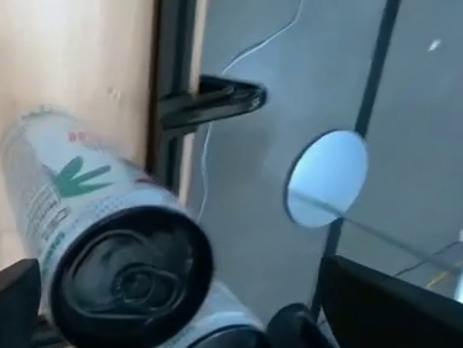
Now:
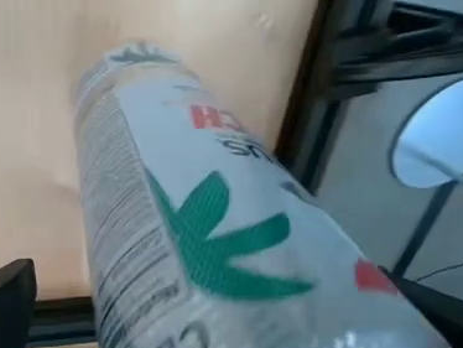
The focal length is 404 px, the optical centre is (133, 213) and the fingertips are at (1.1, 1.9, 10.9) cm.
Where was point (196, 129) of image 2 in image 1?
[70, 142]
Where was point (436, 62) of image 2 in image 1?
[225, 109]
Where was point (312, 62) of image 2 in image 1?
[153, 117]
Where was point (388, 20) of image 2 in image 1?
[198, 87]
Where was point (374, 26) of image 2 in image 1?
[184, 91]
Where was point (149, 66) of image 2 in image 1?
[45, 117]
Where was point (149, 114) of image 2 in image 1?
[44, 138]
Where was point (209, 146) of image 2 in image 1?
[77, 148]
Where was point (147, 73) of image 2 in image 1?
[44, 121]
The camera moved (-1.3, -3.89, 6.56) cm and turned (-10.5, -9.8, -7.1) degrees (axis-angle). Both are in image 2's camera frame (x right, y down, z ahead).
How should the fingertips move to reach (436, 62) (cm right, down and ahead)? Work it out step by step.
In image 1: (225, 109)
Lens distortion: small
Without the rotation = (225, 109) rotated by (10.5, 9.8, 7.1) degrees = (330, 35)
Shift in x = 330 - 436 = -106 px
Pixels from centre = 330 - 133 = 197 px
Depth = (focal length · move right - pixels from centre · move ahead) / shift = (404 · (-1.3) - 197 · 6.56) / (-106) = (-525.2 - 1292.32) / (-106) = -1817.52 / (-106) = 17.1 cm
Right of the camera ≈ 13.0 cm
Down from the camera ≈ -6.5 cm
Offset = (right, down, depth) - fingertips = (13.0, -6.5, 17.1) - (1.1, 1.9, 10.9) = (11.9, -8.4, 6.2) cm
Would the fingertips close on that exact spot? no
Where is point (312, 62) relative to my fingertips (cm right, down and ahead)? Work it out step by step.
In image 1: (153, 117)
Lens distortion: small
Without the rotation = (153, 117) rotated by (10.5, 9.8, 7.1) degrees = (245, 39)
Shift in x = 245 - 312 = -67 px
Pixels from centre = 245 - 133 = 112 px
Depth = (focal length · move right - pixels from centre · move ahead) / shift = (404 · (-1.3) - 112 · 6.56) / (-67) = (-525.2 - 734.72) / (-67) = -1259.92 / (-67) = 18.8 cm
Right of the camera = (x - centre x) · depth / focal length = (312 - 133) · 18.8 / 404 = 8.3 cm
Down from the camera = (y - centre y) · depth / focal length = (62 - 213) · 18.8 / 404 = -7.0 cm
Offset = (right, down, depth) - fingertips = (8.3, -7.0, 18.8) - (1.1, 1.9, 10.9) = (7.2, -8.9, 7.9) cm
Would the fingertips close on that exact spot? no
